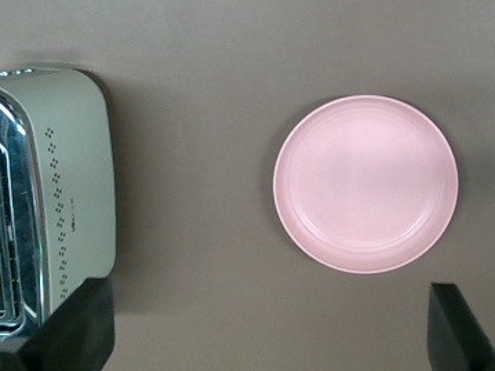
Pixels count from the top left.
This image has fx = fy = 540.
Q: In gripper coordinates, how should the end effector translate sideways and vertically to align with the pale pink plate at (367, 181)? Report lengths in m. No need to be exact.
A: right 0.08 m, then down 0.05 m
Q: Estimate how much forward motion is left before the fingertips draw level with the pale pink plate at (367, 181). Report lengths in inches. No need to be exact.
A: 17 in
